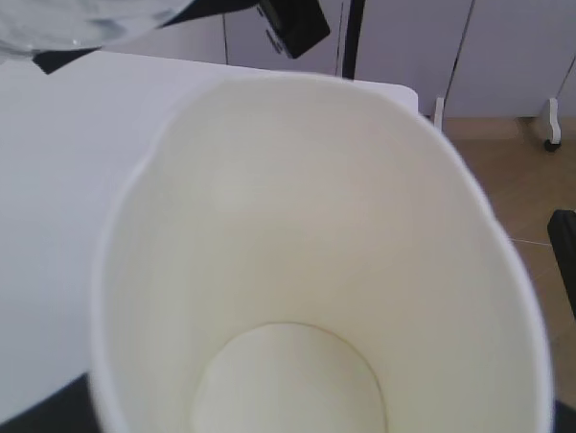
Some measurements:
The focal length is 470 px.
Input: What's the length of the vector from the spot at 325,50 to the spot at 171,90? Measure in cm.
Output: approximately 94 cm
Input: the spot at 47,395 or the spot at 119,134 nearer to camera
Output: the spot at 47,395
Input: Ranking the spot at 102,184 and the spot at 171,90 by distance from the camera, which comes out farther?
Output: the spot at 171,90
